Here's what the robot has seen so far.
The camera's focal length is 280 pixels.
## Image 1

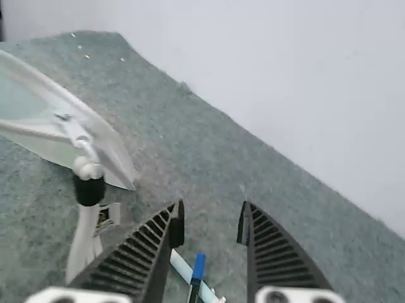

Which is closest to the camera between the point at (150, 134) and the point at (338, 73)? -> the point at (338, 73)
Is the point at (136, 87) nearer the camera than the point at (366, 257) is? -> no
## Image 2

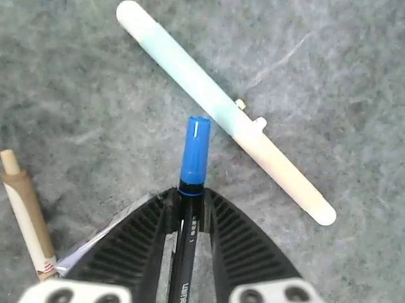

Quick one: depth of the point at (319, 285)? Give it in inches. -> 6.7 inches
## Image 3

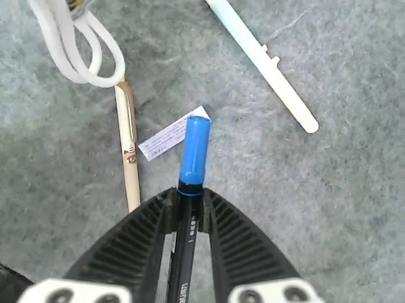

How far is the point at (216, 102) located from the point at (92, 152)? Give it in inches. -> 4.5 inches
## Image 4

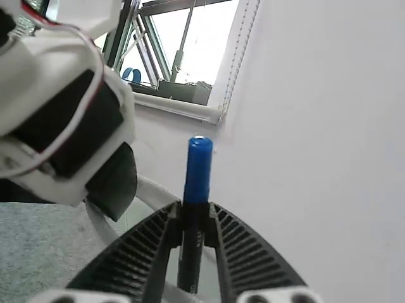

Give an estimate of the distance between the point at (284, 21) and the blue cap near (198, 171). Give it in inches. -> 19.3 inches
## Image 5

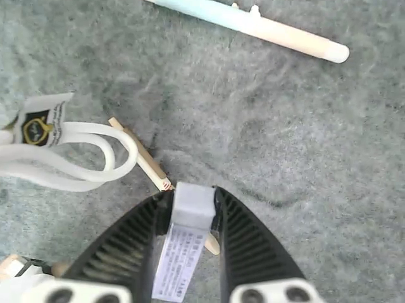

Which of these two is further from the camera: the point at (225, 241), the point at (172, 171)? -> the point at (172, 171)
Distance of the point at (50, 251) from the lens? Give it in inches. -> 10.2 inches
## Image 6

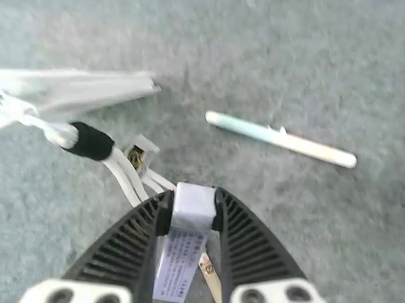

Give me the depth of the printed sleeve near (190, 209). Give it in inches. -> 4.8 inches
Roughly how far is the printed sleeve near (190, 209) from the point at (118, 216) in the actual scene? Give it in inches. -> 7.9 inches
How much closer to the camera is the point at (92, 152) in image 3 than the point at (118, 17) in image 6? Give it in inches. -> 6.1 inches
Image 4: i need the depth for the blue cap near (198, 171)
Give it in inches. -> 4.9 inches
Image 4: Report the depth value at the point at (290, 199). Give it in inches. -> 17.4 inches
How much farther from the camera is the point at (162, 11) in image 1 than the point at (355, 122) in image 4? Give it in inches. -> 3.5 inches
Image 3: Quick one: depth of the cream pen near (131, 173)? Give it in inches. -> 9.6 inches
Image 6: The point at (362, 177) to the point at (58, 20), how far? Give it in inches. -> 18.1 inches
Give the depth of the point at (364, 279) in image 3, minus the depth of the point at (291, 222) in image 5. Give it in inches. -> 1.5 inches
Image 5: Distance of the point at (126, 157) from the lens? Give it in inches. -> 9.1 inches
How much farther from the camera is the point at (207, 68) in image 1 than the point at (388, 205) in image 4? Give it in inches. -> 5.3 inches
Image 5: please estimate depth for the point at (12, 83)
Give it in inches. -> 8.5 inches
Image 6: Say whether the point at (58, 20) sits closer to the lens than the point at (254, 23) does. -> no
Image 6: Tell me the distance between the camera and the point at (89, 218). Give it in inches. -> 12.1 inches
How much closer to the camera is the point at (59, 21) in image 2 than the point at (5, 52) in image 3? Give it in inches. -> 3.7 inches
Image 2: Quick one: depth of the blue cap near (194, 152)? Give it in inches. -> 4.7 inches
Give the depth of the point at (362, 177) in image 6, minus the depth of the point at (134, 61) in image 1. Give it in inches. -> -12.5 inches
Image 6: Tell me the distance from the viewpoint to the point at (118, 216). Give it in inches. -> 11.8 inches
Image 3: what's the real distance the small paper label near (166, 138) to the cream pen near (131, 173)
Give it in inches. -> 1.7 inches
